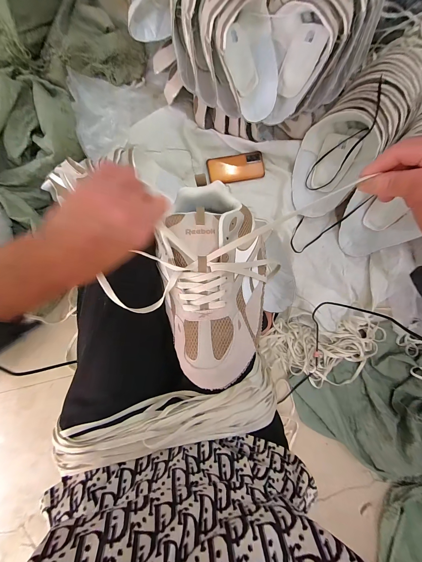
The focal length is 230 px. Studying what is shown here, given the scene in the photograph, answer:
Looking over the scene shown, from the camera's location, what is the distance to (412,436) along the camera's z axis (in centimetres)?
62.8

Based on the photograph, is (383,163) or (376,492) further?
(376,492)

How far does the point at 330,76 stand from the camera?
0.56 m

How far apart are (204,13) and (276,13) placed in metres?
0.20

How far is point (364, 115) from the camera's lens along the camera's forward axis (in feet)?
1.75

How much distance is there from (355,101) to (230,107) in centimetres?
29.3

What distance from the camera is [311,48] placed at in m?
0.53

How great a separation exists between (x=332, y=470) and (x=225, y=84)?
1131mm

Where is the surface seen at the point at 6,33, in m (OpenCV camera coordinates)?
(-0.460, -0.557, 0.525)

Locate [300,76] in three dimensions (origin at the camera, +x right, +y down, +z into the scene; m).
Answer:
(0.212, -0.483, 0.551)

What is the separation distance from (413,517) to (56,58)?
1650mm

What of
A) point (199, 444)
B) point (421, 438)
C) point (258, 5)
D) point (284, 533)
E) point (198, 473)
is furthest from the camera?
point (421, 438)

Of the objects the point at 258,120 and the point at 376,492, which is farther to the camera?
the point at 376,492

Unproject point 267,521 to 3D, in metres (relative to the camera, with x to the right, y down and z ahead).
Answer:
(0.049, 0.207, 0.200)

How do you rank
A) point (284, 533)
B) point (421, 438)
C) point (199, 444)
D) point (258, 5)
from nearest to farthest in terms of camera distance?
1. point (284, 533)
2. point (199, 444)
3. point (258, 5)
4. point (421, 438)

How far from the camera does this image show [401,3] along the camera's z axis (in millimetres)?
620

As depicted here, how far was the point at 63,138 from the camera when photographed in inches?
22.42

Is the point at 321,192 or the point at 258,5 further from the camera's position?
the point at 321,192

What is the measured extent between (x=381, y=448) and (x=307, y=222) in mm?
653

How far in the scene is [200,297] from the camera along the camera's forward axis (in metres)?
0.30

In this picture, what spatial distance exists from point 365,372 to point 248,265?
24.45 inches

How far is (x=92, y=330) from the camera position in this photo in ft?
0.97

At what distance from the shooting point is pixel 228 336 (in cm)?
29.4
